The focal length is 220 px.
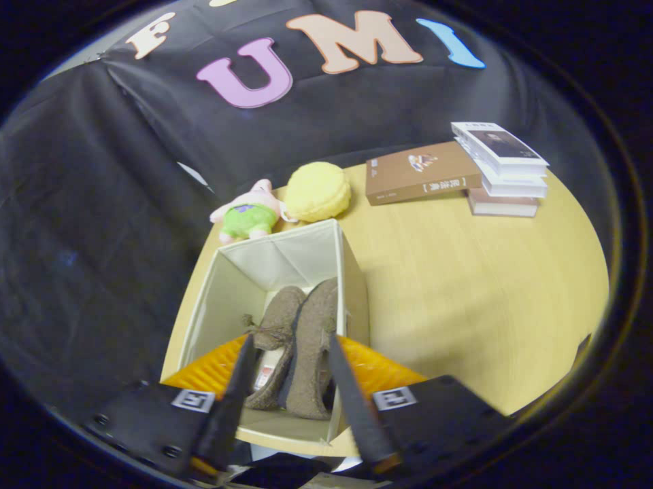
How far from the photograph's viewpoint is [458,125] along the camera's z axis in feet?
1.509

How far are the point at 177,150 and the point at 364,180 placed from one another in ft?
2.458

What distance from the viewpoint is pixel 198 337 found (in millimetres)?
232

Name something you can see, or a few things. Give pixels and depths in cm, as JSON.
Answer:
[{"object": "brown book", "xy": [421, 174], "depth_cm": 44.4}, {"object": "open storage box", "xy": [209, 298], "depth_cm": 27.9}, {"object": "round yellow cushion", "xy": [318, 192], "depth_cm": 46.4}, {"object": "light wooden desk", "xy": [467, 292], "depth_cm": 30.6}]

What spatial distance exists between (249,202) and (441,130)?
28.50 inches

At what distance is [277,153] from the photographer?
782 mm

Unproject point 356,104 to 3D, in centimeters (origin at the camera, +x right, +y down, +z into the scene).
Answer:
(12.0, -53.4, 60.3)

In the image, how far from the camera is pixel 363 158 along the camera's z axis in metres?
0.778

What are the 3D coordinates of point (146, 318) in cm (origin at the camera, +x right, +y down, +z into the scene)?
(-49.9, 23.8, 44.3)

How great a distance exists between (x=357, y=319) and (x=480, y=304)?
21.7 cm

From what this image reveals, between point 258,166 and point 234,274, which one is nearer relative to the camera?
point 234,274

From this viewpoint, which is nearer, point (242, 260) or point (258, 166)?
point (242, 260)

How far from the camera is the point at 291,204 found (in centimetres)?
49.4

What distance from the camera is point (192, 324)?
234 mm

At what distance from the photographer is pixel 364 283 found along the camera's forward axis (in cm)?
36.1

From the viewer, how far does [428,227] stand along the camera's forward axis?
1.360 ft

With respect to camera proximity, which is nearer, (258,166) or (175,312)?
(175,312)

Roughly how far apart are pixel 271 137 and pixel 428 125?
580 mm
